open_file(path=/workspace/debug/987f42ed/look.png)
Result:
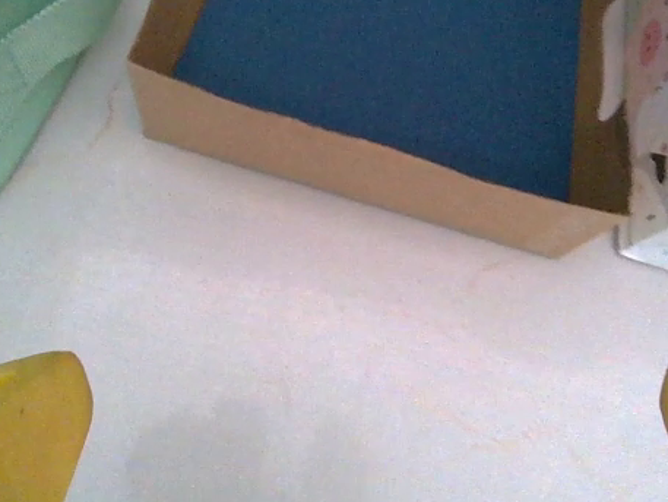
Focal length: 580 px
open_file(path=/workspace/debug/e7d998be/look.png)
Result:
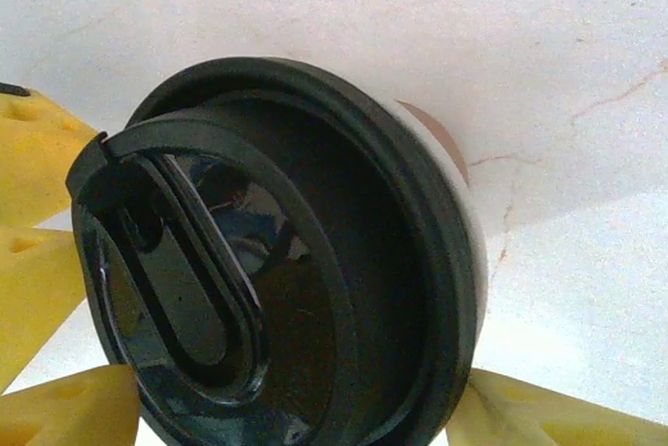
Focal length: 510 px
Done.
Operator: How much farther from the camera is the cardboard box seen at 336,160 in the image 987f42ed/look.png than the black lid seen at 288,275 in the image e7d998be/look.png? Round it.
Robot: 0.15 meters
